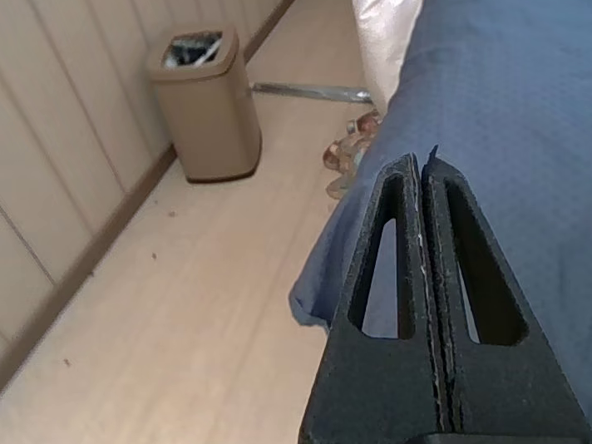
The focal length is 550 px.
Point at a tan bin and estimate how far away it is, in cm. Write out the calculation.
Position in the image: (202, 92)
Edge pixels: (185, 28), (224, 180)
Size in the image = √((224 − 185)² + (180 − 28)²) = 157 px
Physical size ≈ 39.2 cm
Depth = focal length × physical size / size in the image = 550 × 39.2 / 157 = 137.3 cm
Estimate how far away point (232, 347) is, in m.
1.11
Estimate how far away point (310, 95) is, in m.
1.69
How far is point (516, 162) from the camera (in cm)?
32.5
